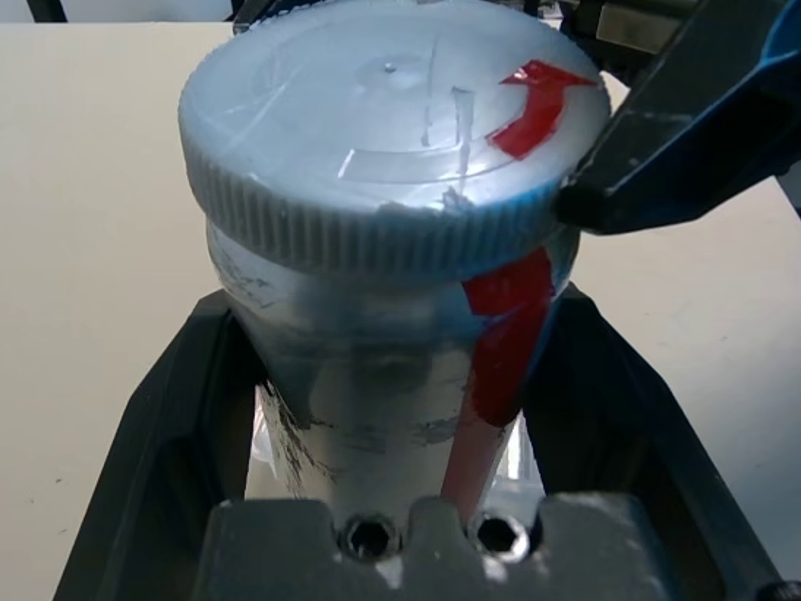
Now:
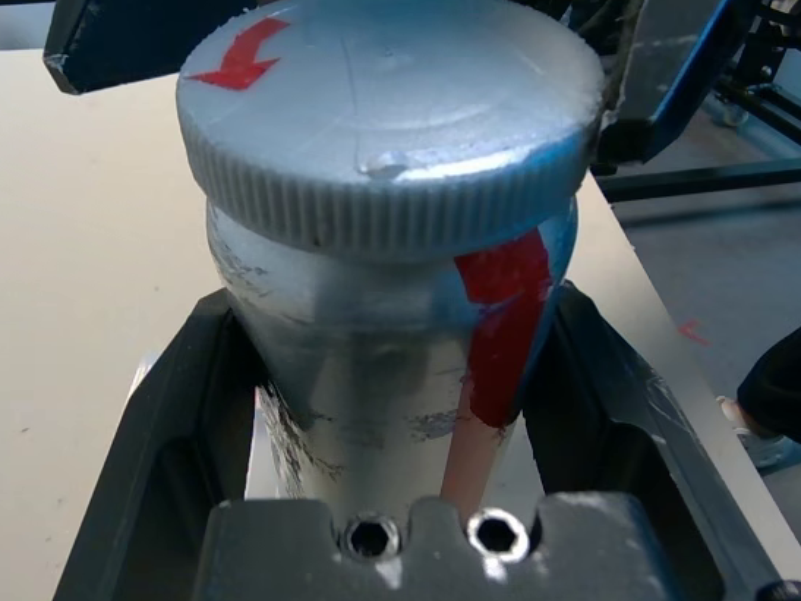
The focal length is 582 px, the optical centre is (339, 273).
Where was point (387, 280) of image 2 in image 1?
moved
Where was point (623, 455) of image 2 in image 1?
on the gripper
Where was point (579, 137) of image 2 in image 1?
moved
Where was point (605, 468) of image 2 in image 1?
on the gripper
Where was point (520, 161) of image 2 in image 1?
moved
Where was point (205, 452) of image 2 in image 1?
on the gripper
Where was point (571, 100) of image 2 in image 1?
moved
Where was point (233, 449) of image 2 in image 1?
on the gripper
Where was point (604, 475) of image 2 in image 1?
on the gripper
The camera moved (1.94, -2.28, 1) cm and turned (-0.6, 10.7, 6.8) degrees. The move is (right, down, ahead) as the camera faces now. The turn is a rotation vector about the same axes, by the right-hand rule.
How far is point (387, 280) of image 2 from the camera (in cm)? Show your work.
Match in image 1: it moved, so can't triangulate
Estimated depth ≈ 7.7 cm
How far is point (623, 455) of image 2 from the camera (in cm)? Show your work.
Match in image 1: it moves with the camera, so can't triangulate
Estimated depth ≈ 8.4 cm
